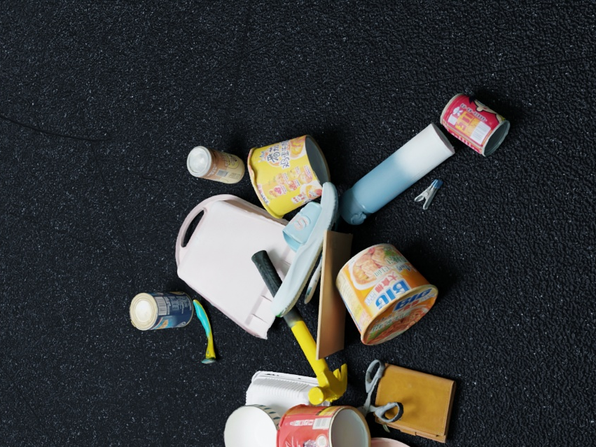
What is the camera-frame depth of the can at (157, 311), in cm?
131.1
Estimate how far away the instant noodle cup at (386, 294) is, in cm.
106.6
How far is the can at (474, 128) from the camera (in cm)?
103.6
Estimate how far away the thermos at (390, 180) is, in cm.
110.2
